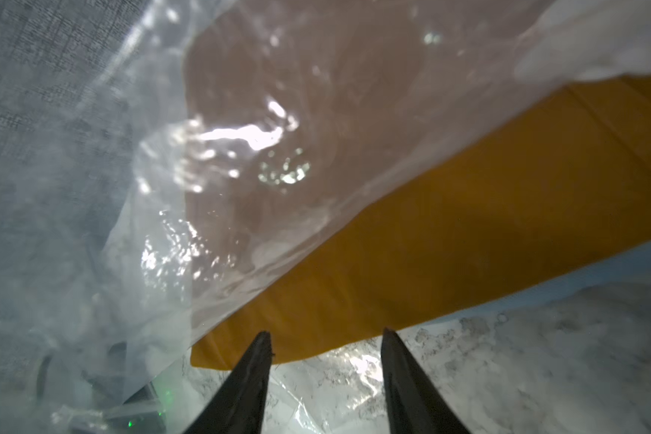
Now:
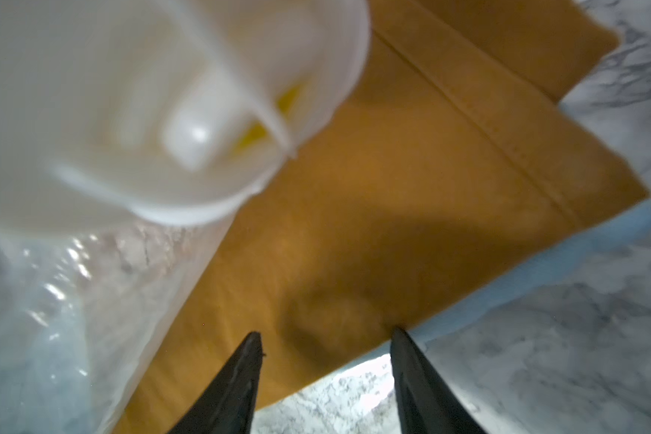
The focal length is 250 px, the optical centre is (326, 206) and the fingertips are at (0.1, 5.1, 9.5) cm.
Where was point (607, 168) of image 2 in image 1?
out of view
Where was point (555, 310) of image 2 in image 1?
[632, 303]
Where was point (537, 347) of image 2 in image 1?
[611, 329]
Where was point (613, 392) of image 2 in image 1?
out of view
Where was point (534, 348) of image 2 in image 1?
[609, 330]
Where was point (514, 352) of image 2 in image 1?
[590, 332]
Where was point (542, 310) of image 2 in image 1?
[620, 301]
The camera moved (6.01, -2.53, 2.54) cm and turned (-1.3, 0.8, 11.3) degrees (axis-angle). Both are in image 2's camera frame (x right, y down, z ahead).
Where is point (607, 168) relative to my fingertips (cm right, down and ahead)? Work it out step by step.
Same point in image 1: out of view, so can't triangulate
Depth by eye ≈ 8.6 cm
Right of the camera = (x - centre x) * depth / focal length = (607 - 326) * 8.6 / 250 = 9.7 cm
Down from the camera = (y - centre y) * depth / focal length = (168 - 206) * 8.6 / 250 = -1.3 cm
From the fingertips = (right, down, depth) - fingertips = (9.7, -1.3, 8.6) - (0.1, 5.1, 9.5) = (9.6, -6.4, -0.9) cm
Between the fingers? no
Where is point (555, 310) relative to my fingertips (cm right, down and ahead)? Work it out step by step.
Same point in image 1: (632, 303)
Lens distortion: small
Without the rotation = (632, 303) rotated by (1.3, -0.8, -11.3) degrees = (634, 235)
Shift in x = 634 - 555 = 79 px
Pixels from centre = 634 - 326 = 308 px
Depth = (focal length * move right - pixels from centre * move ahead) / shift = (250 * 6.01 - 308 * 2.54) / 79 = (1502.5 - 782.32) / 79 = 720.18 / 79 = 9.1 cm
Right of the camera ≈ 8.3 cm
Down from the camera ≈ 3.6 cm
From the fingertips = (right, down, depth) - fingertips = (8.3, 3.6, 9.1) - (0.1, 5.1, 9.5) = (8.2, -1.5, -0.4) cm
Between the fingers? no
